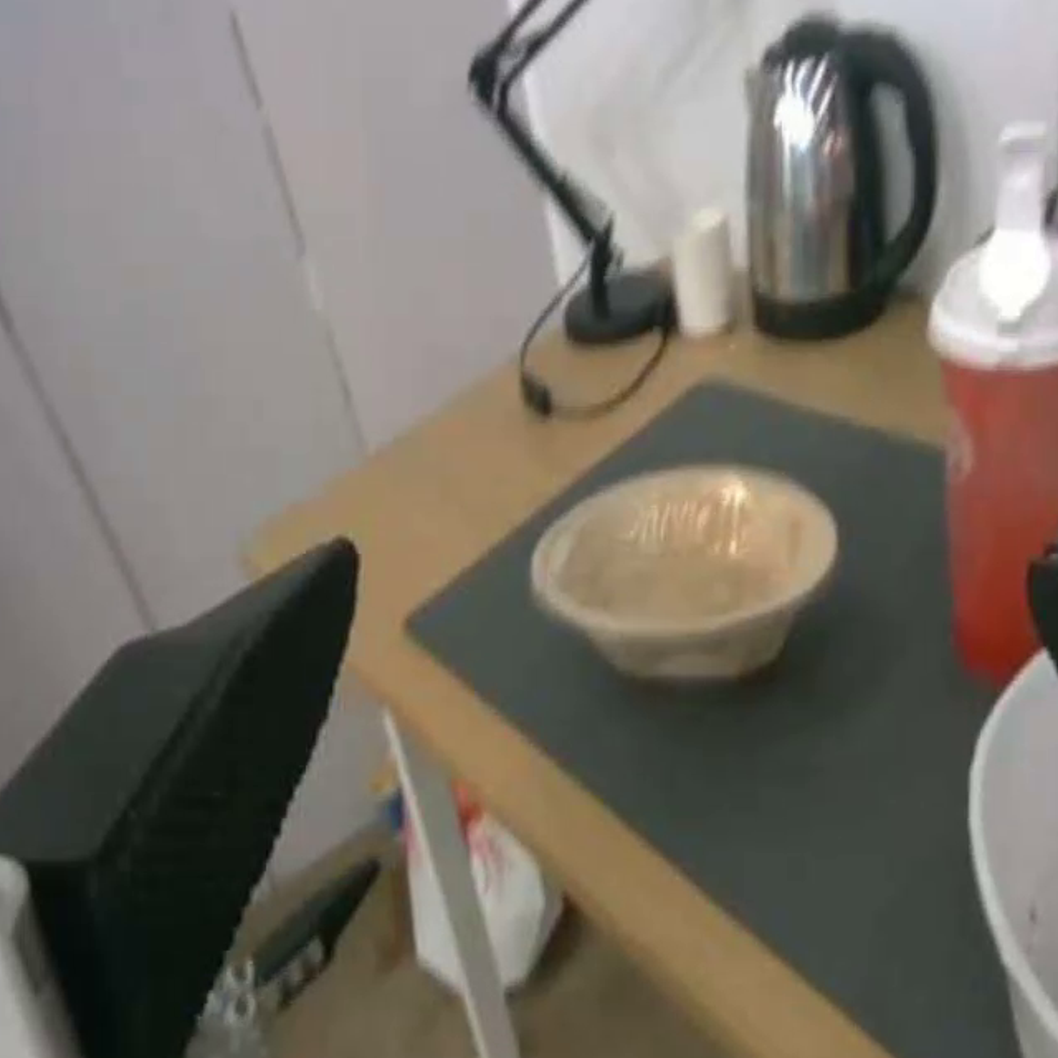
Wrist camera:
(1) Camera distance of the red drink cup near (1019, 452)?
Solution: The camera is 16.8 inches from the red drink cup near (1019, 452).
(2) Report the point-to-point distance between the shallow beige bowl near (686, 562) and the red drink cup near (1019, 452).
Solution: Best guess: 9.5 inches.
